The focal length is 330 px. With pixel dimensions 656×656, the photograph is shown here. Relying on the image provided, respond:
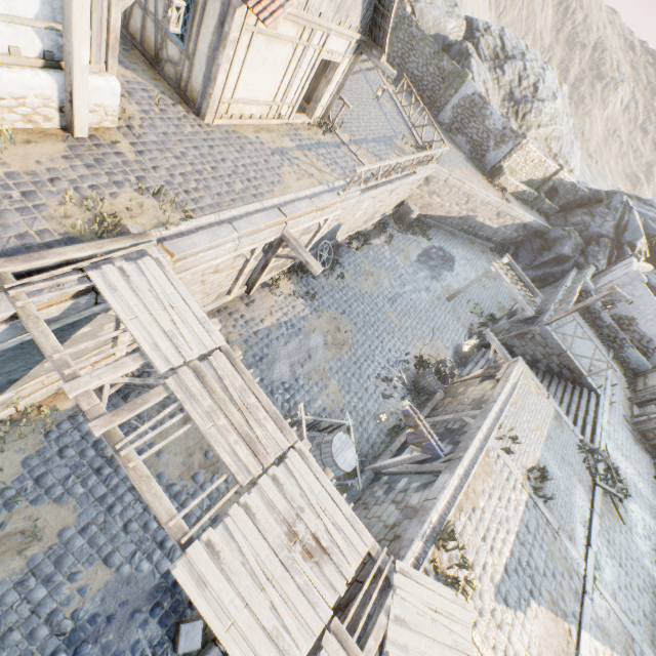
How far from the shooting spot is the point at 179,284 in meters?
5.87

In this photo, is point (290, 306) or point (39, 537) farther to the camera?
point (290, 306)

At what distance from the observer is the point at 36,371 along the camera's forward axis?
608cm

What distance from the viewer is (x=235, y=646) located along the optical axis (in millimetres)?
3914

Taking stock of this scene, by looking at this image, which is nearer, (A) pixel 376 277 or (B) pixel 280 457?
(B) pixel 280 457

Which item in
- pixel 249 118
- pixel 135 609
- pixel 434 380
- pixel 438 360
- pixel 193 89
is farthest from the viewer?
pixel 438 360

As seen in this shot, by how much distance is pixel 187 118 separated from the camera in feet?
28.8

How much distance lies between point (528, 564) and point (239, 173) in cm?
1182

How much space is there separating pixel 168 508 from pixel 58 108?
7.42 meters

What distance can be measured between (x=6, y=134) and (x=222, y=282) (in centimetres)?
487

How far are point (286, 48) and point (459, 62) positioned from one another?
22.4 meters

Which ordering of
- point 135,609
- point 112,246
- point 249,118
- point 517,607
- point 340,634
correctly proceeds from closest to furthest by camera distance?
point 340,634
point 112,246
point 135,609
point 517,607
point 249,118

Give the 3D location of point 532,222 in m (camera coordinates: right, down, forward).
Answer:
(15.84, -8.14, 25.41)

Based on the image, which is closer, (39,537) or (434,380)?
(39,537)

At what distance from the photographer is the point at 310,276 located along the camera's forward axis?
13328 millimetres

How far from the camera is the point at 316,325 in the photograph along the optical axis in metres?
12.2

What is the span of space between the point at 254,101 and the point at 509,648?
14.3m

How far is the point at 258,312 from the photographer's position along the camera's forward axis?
11.0 meters

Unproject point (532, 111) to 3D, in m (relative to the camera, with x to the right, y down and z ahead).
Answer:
(17.36, -18.40, 27.84)

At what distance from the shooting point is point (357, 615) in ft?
17.1

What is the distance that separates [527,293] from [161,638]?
18872 millimetres

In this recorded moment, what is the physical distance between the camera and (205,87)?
8477 mm

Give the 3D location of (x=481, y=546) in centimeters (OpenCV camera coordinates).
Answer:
(325, 464, 696)
